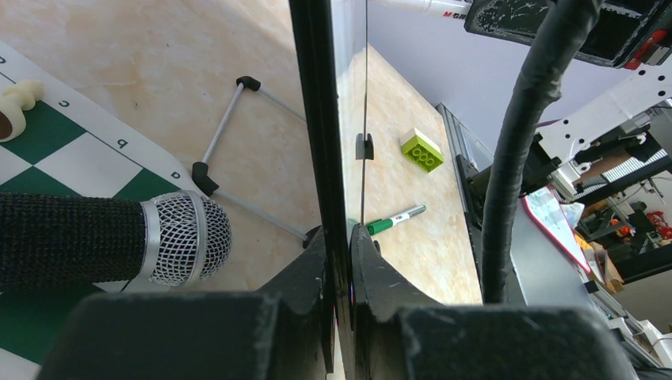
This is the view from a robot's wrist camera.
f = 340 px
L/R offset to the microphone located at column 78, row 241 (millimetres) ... left by 108
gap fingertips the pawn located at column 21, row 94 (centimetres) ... 18.6
